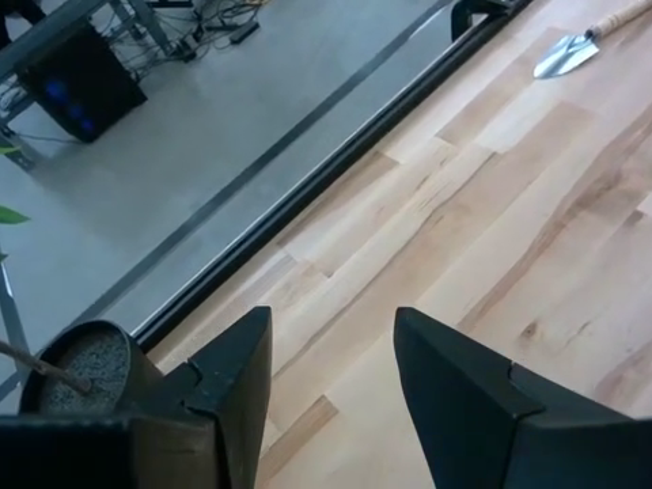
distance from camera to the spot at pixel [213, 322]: 0.49 m
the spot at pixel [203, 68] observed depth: 2.67 m
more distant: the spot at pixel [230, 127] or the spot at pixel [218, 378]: The spot at pixel [230, 127]
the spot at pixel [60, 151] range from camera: 2.63 m
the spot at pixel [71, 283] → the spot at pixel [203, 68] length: 1.52 m
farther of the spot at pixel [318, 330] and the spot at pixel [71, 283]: The spot at pixel [71, 283]
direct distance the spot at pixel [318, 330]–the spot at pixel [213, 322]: 0.13 m
